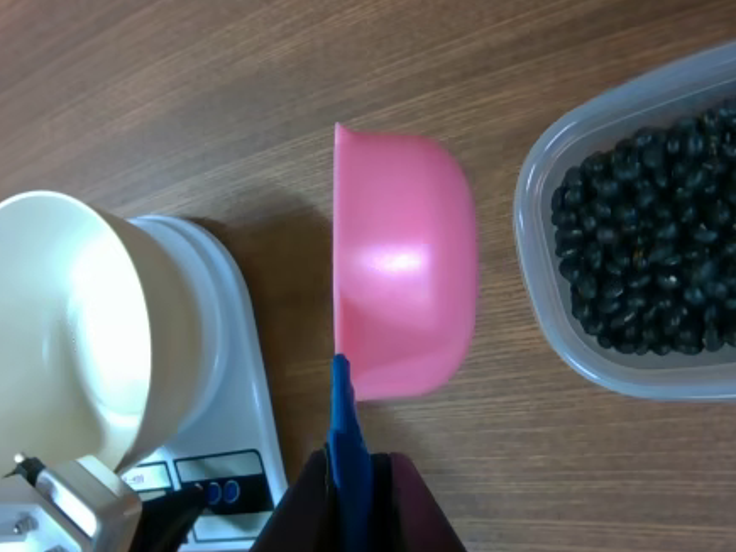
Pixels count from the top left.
Report the depth value at the spot at (545, 359).
11.2 in

Report the depth value at the spot at (537, 109).
11.3 in

Report the depth value at the spot at (330, 535).
2.9 in

Report the depth value at the spot at (532, 358).
11.3 in

Report the depth value at the spot at (197, 419).
13.2 in

Report the depth value at the spot at (188, 71).
14.9 in

How far into the scene is the spot at (214, 530), counting from the camera?
13.5 in

